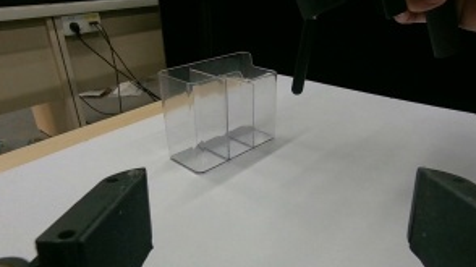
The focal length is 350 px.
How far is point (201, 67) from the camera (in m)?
0.394
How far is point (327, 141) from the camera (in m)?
0.448
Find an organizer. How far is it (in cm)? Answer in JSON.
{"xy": [217, 91], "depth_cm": 34.9}
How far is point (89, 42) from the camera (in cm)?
159.6
